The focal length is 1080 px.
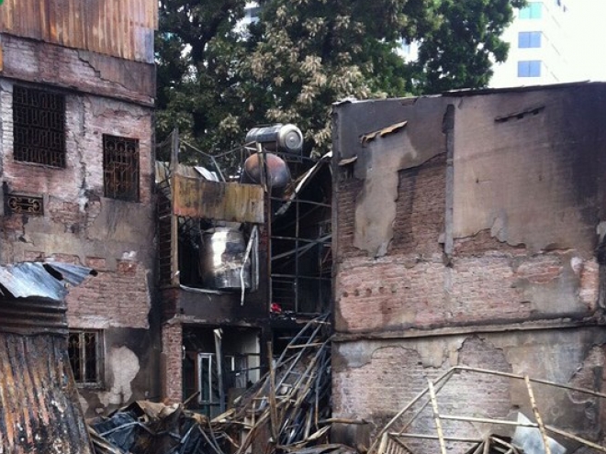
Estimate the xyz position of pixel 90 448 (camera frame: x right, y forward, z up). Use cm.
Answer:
(-195, 993, -203)

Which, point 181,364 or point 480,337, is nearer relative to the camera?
point 480,337

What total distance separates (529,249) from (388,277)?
93.9 inches

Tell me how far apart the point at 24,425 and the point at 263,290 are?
1012 cm

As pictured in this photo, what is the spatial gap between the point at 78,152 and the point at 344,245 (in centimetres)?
471

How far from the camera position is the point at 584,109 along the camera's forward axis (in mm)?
12882

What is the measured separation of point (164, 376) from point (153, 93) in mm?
4776

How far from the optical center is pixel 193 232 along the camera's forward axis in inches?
756

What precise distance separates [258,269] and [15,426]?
1003cm

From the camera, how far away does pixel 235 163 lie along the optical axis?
72.7 ft

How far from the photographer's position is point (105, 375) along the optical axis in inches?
674

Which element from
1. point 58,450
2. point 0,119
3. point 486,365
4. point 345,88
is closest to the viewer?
point 58,450

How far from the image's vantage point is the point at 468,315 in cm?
1399

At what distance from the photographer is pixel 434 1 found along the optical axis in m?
24.0

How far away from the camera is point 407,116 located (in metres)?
14.9

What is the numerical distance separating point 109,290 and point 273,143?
171 inches

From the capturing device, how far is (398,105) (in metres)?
15.1

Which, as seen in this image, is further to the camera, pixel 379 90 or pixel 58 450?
pixel 379 90

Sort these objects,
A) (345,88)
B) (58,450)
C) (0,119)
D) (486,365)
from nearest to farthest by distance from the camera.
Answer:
(58,450), (486,365), (0,119), (345,88)

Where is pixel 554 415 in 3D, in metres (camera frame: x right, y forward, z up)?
(2.99, 12.79, -2.24)

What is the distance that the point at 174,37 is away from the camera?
24381 millimetres

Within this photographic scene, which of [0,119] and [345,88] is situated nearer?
[0,119]

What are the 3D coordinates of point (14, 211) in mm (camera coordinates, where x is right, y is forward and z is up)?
(-4419, 16578, 239)
